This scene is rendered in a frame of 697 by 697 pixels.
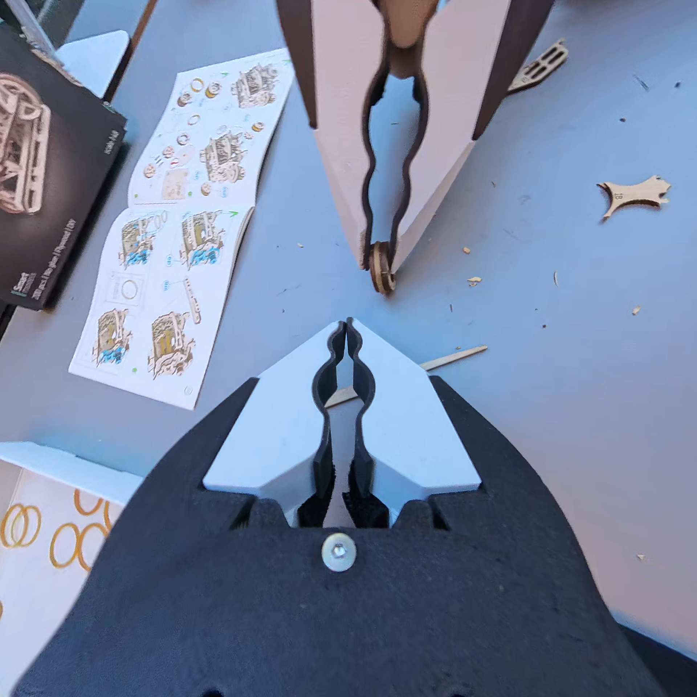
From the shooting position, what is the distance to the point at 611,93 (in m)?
0.154

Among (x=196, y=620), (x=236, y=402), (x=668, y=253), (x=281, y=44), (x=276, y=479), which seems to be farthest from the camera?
(x=281, y=44)

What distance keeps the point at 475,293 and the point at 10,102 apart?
36.8 centimetres

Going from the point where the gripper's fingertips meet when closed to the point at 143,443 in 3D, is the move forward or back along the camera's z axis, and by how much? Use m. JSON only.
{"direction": "forward", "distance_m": 0.049}

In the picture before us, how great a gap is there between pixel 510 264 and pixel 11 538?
39.0 centimetres

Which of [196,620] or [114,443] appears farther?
[114,443]

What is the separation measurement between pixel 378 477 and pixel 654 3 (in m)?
0.282

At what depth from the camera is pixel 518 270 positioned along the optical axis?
0.150 metres

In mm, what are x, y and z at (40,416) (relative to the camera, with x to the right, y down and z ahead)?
(-255, 57, 243)

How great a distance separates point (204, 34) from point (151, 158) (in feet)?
0.490

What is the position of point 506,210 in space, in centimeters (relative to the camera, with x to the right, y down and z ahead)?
(8.6, -7.5, 15.9)

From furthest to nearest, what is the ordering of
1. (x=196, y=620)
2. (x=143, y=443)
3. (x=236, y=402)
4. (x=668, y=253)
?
(x=143, y=443), (x=668, y=253), (x=236, y=402), (x=196, y=620)

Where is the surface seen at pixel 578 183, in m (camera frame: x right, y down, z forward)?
(0.118, -0.085, 0.150)

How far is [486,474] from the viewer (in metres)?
0.066

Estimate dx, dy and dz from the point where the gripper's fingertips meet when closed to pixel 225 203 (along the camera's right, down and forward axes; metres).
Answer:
(-0.095, -0.098, 0.074)

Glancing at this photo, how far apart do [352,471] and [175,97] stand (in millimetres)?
375

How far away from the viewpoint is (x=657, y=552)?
11.1 centimetres

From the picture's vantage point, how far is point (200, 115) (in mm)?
263

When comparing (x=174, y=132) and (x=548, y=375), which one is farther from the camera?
(x=174, y=132)

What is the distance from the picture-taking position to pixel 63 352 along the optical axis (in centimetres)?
25.1

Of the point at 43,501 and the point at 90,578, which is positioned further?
the point at 43,501

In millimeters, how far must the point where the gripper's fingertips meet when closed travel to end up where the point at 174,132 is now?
268

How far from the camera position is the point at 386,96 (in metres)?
0.203

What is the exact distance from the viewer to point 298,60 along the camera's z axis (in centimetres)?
10.8

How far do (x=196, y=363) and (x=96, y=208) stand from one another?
0.217 m

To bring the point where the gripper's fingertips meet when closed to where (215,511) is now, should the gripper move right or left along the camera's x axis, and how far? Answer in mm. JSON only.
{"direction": "left", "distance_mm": 27}

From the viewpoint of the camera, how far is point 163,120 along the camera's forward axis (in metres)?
0.280
